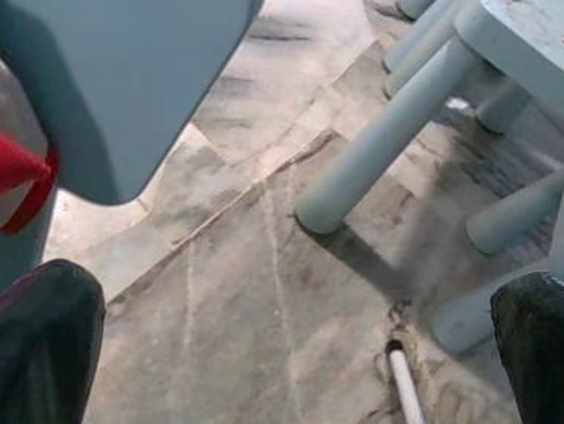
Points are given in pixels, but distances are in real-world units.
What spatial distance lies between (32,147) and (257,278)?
2.246 feet

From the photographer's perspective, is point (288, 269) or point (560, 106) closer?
point (560, 106)

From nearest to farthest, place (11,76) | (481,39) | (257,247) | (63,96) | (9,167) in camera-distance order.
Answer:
(9,167), (11,76), (63,96), (481,39), (257,247)

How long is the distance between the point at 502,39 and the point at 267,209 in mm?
474

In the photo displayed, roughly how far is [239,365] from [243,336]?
0.153ft

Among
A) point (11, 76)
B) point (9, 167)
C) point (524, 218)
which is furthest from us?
point (524, 218)

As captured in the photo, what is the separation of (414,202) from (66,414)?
118.3cm

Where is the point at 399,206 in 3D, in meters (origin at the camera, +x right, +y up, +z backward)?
(0.228, 0.008, -1.200)

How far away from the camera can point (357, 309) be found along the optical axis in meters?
1.022

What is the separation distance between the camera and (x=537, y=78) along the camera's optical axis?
746mm

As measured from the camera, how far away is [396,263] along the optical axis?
1.116 metres

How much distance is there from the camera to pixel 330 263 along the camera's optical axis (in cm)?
105.2

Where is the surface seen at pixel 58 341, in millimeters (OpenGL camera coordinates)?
(-29, -17, -75)

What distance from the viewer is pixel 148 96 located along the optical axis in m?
0.312

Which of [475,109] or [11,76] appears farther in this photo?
[475,109]

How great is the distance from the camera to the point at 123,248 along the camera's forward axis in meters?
0.908

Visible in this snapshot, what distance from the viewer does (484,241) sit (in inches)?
47.57

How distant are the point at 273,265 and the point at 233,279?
0.268 feet

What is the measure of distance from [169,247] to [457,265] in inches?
22.53

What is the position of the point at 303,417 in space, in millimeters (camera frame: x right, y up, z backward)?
(31, -306, -877)

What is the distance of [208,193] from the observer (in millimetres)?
1027

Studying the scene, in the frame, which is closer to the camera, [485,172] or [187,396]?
[187,396]

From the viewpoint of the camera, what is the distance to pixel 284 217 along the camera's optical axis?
106.6cm
